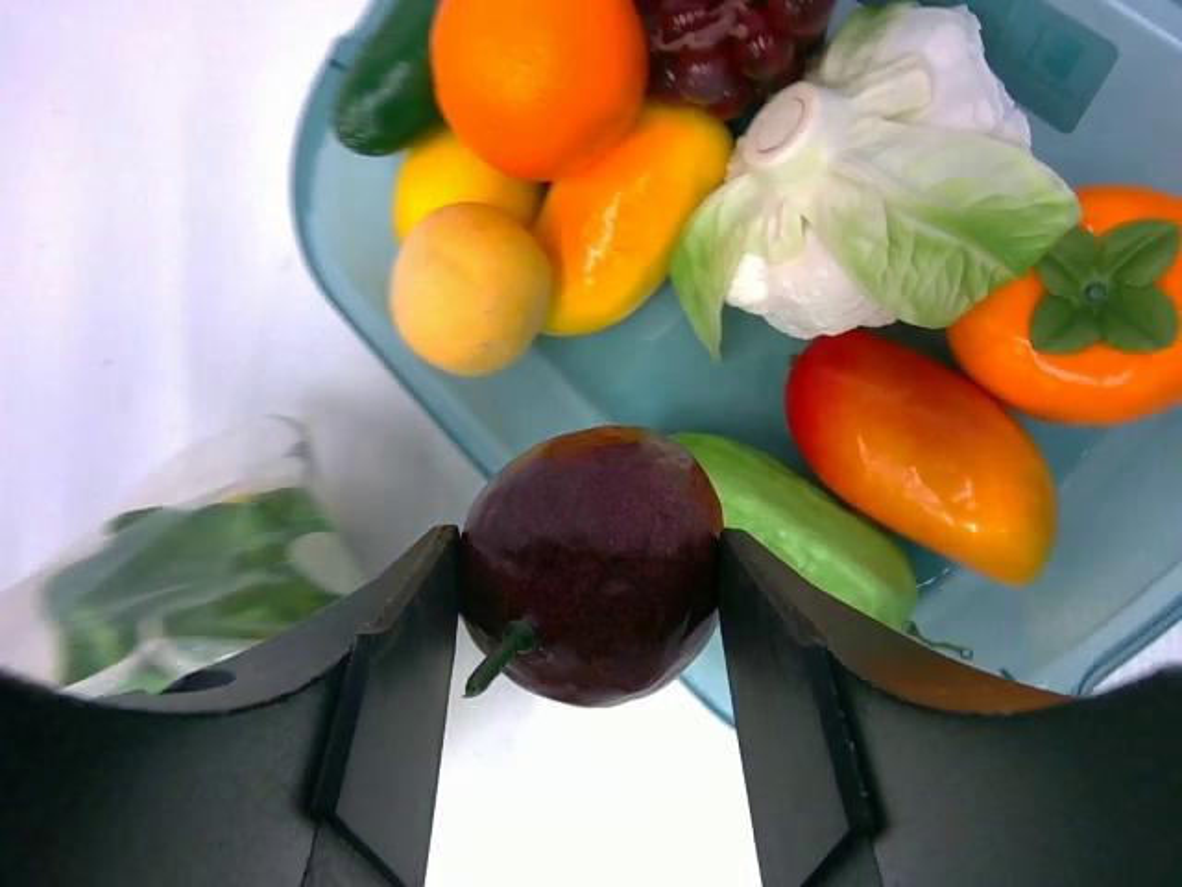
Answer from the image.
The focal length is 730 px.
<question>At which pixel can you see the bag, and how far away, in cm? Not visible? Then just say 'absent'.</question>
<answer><178, 564>, 23.1 centimetres</answer>
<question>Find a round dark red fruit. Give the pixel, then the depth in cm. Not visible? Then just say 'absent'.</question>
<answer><591, 555>, 12.9 centimetres</answer>
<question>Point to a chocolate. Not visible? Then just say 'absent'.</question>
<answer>absent</answer>
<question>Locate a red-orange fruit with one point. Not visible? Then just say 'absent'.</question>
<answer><916, 455></answer>
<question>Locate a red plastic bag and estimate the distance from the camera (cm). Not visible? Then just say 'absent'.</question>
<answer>absent</answer>
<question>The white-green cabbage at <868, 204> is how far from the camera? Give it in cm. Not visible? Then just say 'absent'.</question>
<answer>22.2</answer>
